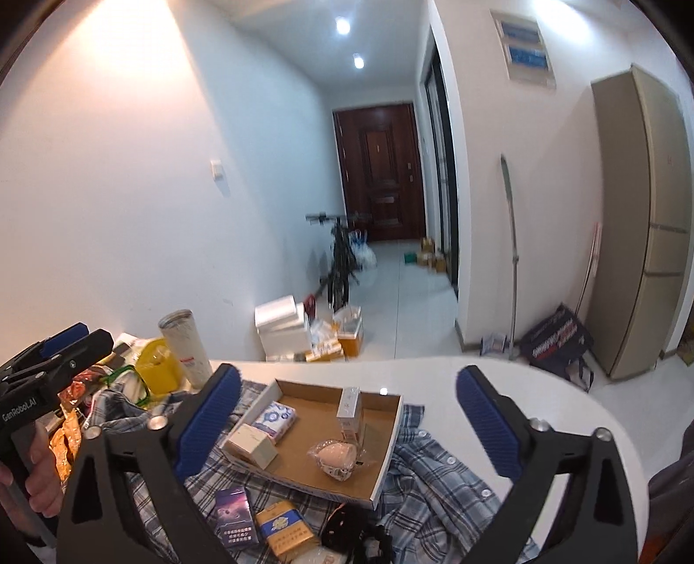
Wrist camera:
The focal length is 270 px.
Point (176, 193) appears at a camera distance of 950 mm.
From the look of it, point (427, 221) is 3835 mm from the camera.
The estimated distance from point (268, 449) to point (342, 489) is 124 mm.
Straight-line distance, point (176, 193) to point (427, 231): 3523 mm.
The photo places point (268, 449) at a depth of 331 mm.
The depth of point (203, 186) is 1124 mm.
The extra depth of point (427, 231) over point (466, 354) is 2293 mm.
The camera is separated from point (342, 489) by 282 mm.
